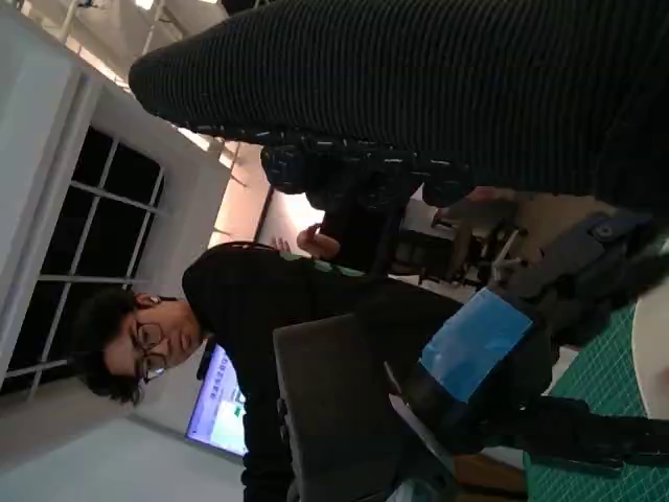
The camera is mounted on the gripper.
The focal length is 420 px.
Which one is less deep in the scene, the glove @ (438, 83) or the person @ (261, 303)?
The glove

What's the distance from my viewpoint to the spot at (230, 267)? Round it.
Approximately 30 inches

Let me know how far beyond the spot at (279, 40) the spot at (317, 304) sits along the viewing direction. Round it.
Approximately 25 inches

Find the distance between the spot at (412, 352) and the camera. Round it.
Approximately 26 inches

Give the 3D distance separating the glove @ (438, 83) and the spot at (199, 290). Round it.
Approximately 29 inches

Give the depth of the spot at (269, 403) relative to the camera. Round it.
Approximately 26 inches

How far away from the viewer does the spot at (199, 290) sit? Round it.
Approximately 30 inches

